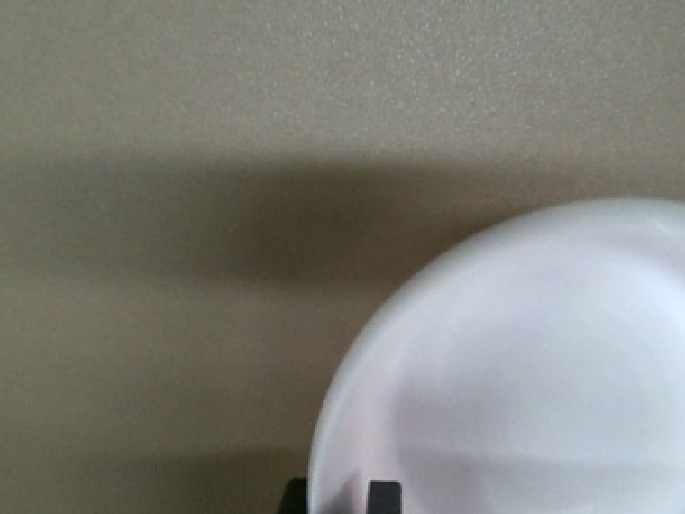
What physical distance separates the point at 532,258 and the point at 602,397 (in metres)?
0.039

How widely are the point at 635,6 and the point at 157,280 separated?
0.133 metres

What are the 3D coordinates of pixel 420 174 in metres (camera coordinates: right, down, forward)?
(0.019, -0.020, 0.169)

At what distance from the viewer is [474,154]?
0.549 ft

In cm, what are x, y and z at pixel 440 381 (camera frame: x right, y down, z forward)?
(2.3, 2.9, 16.1)

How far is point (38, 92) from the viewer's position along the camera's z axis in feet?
0.566

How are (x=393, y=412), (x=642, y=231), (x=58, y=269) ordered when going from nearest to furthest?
(x=642, y=231) < (x=393, y=412) < (x=58, y=269)

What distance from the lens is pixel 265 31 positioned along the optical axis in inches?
6.52

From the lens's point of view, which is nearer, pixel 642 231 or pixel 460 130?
pixel 642 231

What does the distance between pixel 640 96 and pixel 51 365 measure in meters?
0.163

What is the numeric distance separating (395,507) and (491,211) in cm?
7.3

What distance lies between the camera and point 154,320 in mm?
182

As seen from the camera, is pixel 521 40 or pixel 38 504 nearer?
pixel 521 40

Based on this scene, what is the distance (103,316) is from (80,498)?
0.053 m

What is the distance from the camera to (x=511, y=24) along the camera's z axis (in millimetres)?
161

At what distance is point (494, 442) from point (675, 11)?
0.360ft

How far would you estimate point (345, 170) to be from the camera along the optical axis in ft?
0.560

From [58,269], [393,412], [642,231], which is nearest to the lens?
[642,231]

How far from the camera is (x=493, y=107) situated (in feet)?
0.541

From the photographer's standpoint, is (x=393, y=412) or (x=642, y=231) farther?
(x=393, y=412)

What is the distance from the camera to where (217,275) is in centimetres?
17.8

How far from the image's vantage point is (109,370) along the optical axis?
0.186 metres

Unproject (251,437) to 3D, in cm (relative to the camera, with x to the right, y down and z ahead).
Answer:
(-2.4, 4.8, 18.6)
